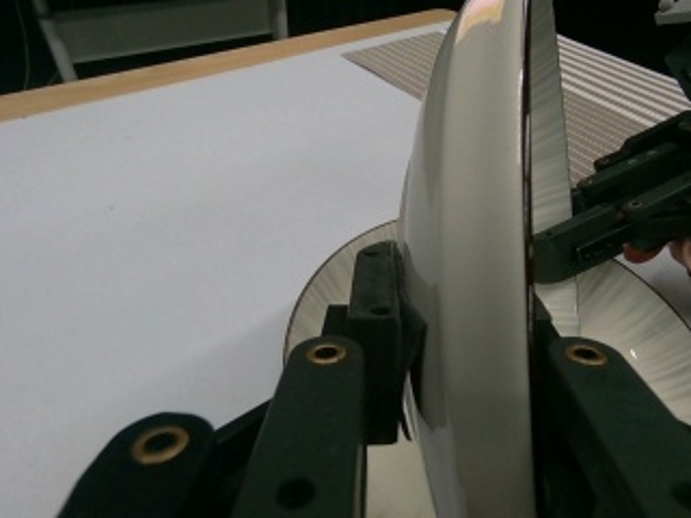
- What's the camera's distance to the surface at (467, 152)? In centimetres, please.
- 7.0 cm
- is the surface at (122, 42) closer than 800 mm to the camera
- No
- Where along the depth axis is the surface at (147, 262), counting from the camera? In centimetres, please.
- 28.0 cm
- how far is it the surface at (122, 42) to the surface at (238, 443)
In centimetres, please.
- 178.3 cm
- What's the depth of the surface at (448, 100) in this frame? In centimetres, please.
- 7.3 cm
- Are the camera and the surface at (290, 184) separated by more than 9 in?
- Yes
